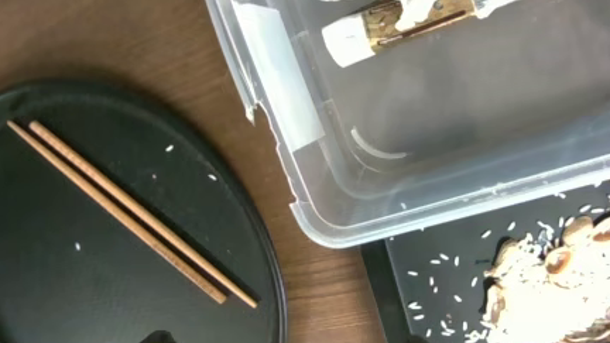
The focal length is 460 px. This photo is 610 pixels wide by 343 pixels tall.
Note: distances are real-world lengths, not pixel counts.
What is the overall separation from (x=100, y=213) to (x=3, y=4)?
190 mm

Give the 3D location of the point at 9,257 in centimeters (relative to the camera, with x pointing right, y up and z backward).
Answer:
(-28.5, -8.3, -42.4)

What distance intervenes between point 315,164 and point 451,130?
0.097 metres

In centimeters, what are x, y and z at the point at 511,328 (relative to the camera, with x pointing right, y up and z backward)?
(13.9, -10.5, -30.9)

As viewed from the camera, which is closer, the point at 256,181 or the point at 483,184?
the point at 483,184

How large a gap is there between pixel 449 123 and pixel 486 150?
28mm

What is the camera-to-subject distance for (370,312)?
340mm

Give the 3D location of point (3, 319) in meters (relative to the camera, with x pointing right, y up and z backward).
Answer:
(-0.308, -0.151, -0.446)

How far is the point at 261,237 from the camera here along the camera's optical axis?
32.8 centimetres

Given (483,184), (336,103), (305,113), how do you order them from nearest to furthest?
(483,184)
(305,113)
(336,103)

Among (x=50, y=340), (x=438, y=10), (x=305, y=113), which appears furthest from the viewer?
(x=50, y=340)

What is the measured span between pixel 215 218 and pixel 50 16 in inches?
8.27

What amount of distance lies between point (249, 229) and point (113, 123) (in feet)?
0.453

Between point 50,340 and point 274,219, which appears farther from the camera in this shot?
point 50,340

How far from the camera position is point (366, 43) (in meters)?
0.267

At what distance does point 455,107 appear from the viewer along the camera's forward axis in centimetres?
29.1

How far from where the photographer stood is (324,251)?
0.339 metres

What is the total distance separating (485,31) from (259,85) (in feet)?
0.478

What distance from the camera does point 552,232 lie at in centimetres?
29.1

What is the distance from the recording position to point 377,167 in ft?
1.016

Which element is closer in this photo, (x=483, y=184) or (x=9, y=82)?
(x=483, y=184)

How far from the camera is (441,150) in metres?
0.297

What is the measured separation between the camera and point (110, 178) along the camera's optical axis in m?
0.372
